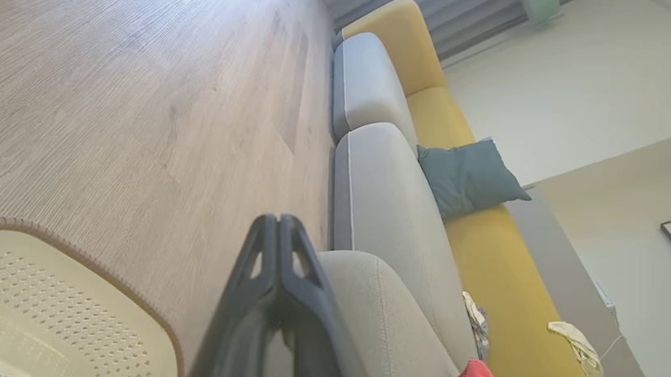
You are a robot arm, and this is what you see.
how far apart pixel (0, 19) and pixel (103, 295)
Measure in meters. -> Best guess: 0.464 m.
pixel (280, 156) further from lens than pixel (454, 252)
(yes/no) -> no
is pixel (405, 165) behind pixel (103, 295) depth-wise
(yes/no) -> yes
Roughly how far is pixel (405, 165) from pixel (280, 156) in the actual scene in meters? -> Roughly 0.548 m in a straight line.
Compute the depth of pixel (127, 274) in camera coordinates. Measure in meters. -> It's about 0.599 m away.
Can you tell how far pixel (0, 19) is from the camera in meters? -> The camera is 0.529 m from pixel (0, 19).
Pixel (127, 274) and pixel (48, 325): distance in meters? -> Somewhere around 0.165 m.
